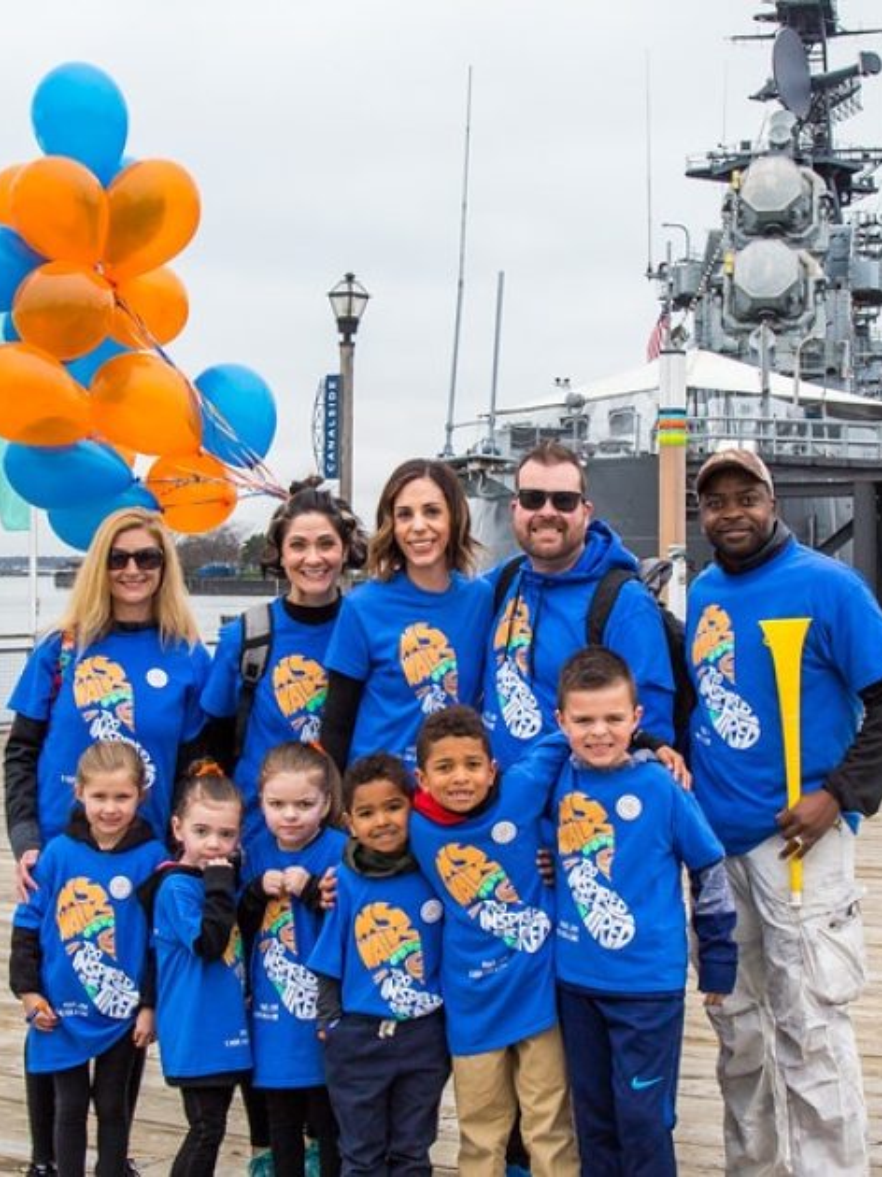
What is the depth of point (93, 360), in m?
8.71
